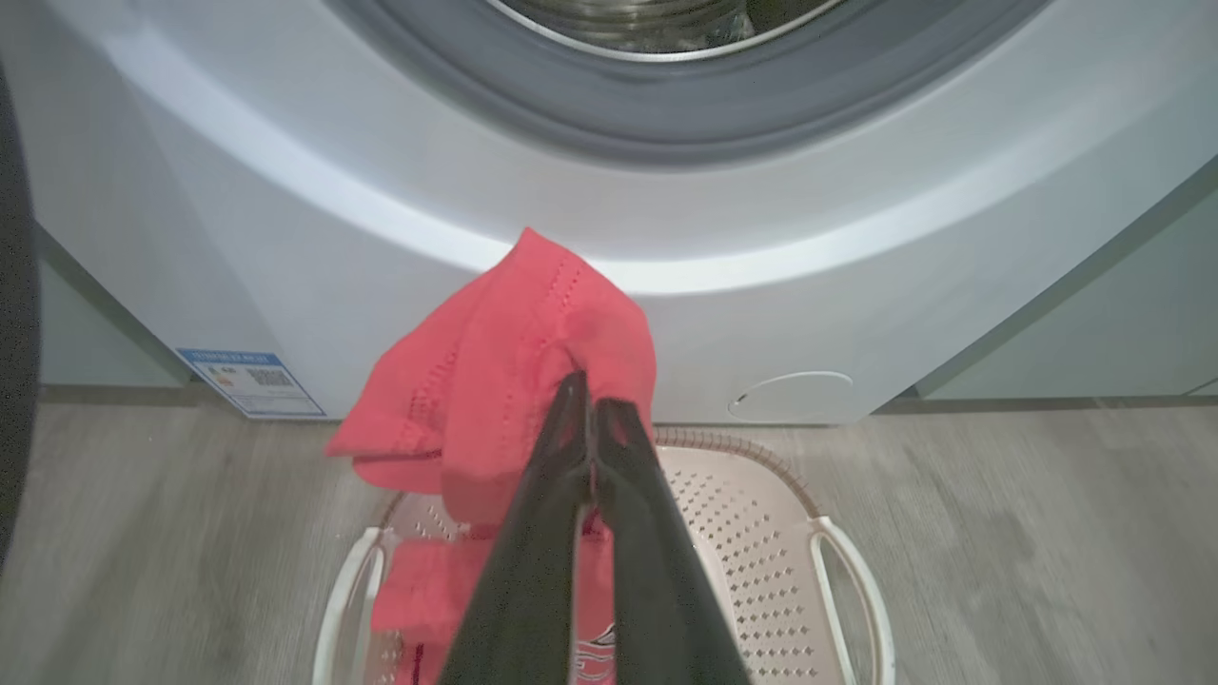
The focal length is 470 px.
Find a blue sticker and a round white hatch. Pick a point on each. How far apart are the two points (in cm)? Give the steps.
Blue sticker: at (252, 381), depth ~ 36.3 cm
Round white hatch: at (789, 395), depth ~ 43.0 cm
Difference across the image ~ 44.7 cm
Depth difference = 43.0 - 36.3 = 6.7 cm
Distance = sqrt(difference across the image**2 + depth difference**2) = sqrt(44.7**2 + 6.7**2) = 45.2 cm
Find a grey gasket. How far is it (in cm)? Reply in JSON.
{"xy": [686, 104], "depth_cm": 22.4}
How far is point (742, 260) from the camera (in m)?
0.290
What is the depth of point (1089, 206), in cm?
24.4
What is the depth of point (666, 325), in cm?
32.3
